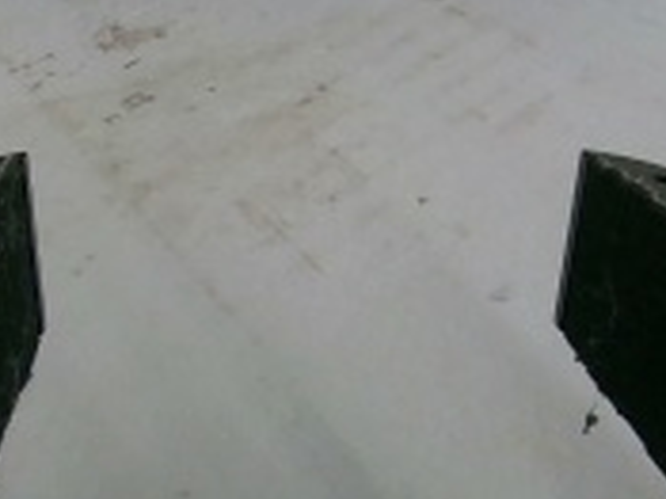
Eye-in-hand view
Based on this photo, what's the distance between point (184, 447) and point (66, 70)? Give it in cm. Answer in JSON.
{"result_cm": 12.6}
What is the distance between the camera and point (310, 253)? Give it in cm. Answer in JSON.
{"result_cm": 19.2}
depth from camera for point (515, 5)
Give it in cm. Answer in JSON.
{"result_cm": 25.9}
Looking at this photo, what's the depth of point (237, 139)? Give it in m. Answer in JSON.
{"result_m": 0.216}
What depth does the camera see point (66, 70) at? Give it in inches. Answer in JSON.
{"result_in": 9.2}
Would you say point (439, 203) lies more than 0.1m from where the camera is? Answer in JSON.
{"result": true}
